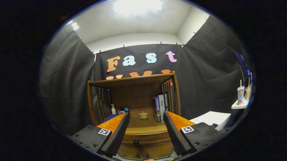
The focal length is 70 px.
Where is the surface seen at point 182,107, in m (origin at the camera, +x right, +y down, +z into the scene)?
(0.631, 0.521, 1.043)

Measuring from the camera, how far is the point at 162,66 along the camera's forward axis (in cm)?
121.3

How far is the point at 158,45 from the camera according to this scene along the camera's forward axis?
1334 mm

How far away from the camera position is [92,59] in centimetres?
115.9

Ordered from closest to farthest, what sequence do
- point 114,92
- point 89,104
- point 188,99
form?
point 89,104
point 114,92
point 188,99

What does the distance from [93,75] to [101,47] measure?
97.3 centimetres

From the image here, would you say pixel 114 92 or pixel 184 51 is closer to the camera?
pixel 114 92

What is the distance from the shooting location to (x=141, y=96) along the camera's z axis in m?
0.780

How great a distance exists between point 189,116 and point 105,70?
1832 mm

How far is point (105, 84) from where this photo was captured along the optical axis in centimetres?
47.7

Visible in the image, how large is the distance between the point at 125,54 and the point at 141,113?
122.1cm

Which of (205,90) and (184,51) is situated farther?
(184,51)

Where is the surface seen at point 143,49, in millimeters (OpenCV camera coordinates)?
(-35, -744, 1309)

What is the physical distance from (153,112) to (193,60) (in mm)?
1263

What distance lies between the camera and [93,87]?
3.433ft

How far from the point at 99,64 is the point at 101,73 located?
0.234 m

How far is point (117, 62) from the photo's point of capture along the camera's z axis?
4.055 feet

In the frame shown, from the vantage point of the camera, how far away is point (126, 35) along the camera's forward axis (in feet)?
5.205

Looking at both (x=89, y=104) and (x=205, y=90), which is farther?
(x=205, y=90)

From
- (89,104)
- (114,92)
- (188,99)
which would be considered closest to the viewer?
(89,104)

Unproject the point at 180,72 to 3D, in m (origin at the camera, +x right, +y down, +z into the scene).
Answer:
(0.623, -0.180, 1.190)

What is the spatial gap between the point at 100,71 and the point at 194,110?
77.13 inches

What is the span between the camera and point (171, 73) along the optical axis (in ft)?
1.386
